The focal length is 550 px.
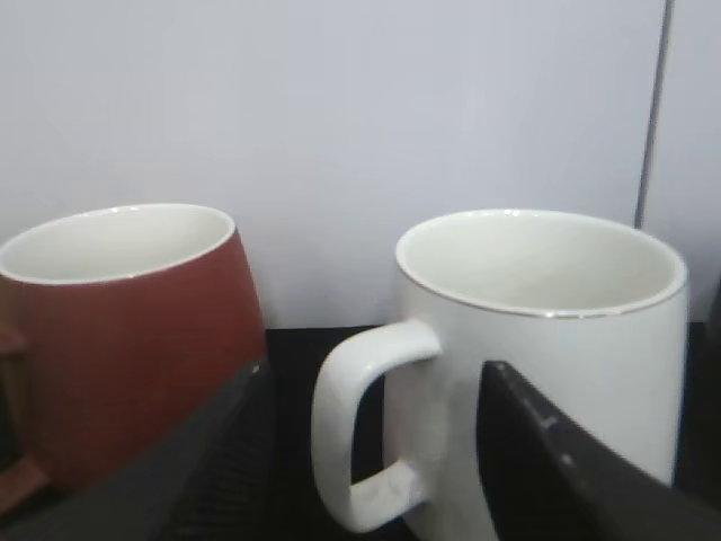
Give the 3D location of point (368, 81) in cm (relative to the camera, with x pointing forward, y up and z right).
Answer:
(34.1, 10.4, 0.5)

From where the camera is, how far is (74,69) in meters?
0.341

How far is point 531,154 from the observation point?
1.162ft

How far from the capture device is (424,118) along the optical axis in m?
0.347

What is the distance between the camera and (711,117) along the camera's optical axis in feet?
1.097

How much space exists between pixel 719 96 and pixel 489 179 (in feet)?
0.456

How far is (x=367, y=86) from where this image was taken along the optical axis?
34.2cm

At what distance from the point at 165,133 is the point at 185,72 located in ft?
0.132

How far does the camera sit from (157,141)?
0.356 m

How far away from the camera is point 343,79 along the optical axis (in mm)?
342

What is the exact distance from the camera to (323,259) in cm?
38.7

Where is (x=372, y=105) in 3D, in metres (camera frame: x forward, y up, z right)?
(0.346, 0.090, 0.007)

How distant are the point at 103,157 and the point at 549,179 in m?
0.289

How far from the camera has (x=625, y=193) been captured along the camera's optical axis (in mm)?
361

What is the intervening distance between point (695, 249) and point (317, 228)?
0.821 ft

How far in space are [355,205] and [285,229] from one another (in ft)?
0.167

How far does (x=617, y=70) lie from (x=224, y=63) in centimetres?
23.6

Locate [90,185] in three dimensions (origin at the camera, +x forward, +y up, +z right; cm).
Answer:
(36.9, 4.3, -17.9)
